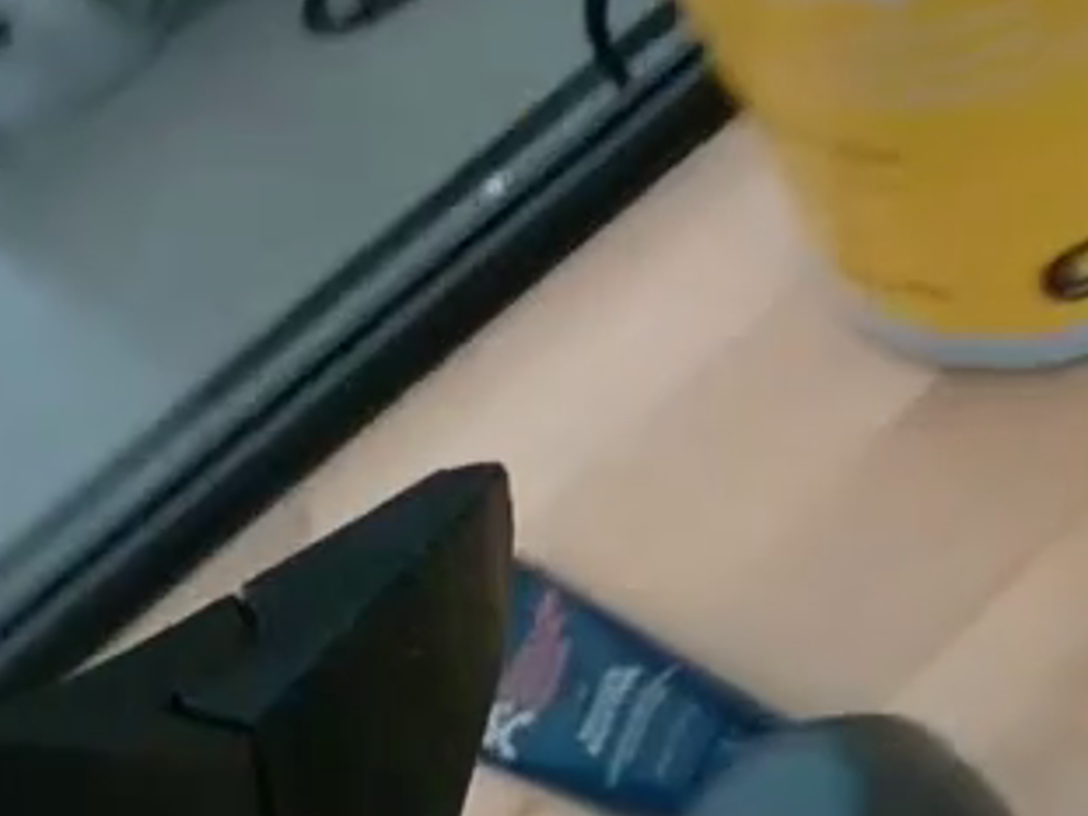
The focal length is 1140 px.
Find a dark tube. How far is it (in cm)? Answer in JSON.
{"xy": [631, 719], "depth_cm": 22.1}
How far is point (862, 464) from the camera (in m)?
0.259
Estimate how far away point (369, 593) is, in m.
0.075
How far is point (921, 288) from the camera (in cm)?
23.7
